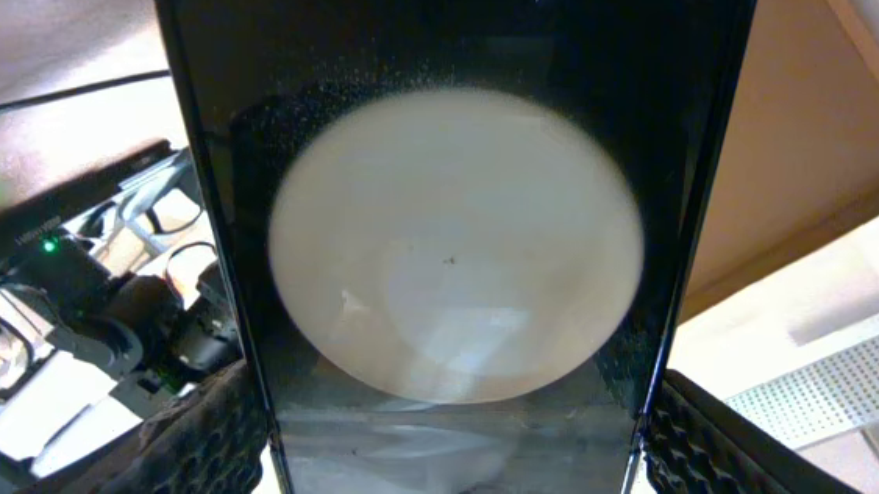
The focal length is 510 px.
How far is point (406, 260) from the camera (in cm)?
7.8
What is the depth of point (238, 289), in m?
0.082
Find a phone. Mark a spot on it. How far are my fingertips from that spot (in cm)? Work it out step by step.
Where the fingertips would meet: pixel (459, 393), depth ≈ 9.5 cm
Phone: pixel (455, 88), depth ≈ 6.8 cm
Ahead = object depth − fingertip depth = 6.8 − 9.5 = -2.7 cm
Right of the fingertips ≈ 0.0 cm
Down from the fingertips ≈ -5.0 cm
Straight-line distance = √(ahead² + right² + down²) = √((-2.7)² + 0.0² + (-5.0)²) = 5.7 cm
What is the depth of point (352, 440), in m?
0.098
